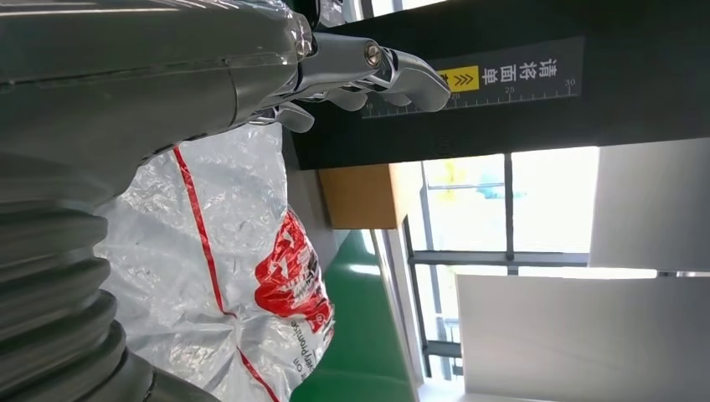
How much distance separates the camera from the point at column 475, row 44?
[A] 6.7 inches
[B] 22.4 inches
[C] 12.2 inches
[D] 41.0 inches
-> C
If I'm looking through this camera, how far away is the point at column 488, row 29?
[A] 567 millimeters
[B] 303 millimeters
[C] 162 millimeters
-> B
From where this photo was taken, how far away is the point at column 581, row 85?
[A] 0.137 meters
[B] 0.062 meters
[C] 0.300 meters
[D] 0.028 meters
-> C
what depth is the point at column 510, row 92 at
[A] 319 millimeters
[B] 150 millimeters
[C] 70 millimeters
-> A
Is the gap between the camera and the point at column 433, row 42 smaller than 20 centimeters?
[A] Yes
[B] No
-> B
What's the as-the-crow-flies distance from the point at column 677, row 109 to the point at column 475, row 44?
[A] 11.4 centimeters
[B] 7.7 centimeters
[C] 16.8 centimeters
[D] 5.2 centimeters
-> C
